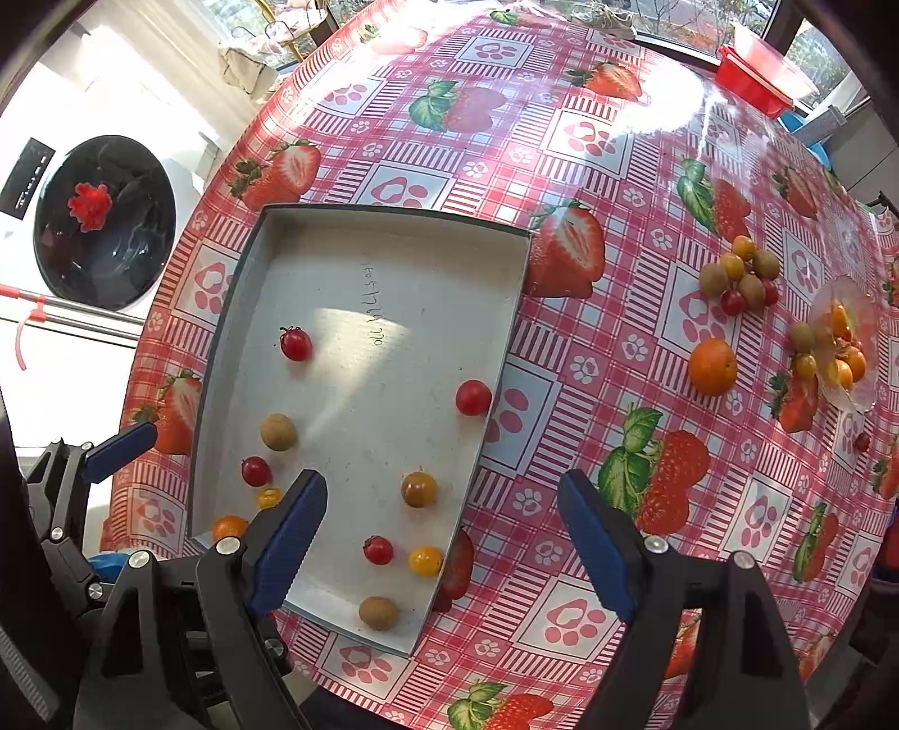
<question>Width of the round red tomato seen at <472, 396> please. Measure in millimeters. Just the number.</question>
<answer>21</answer>
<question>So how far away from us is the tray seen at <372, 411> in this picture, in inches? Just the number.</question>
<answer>9.0</answer>
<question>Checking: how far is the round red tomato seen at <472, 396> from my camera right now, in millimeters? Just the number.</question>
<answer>203</answer>
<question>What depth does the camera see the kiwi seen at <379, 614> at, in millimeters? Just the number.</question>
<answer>202</answer>
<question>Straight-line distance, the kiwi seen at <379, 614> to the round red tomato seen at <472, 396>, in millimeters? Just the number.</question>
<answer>167</answer>
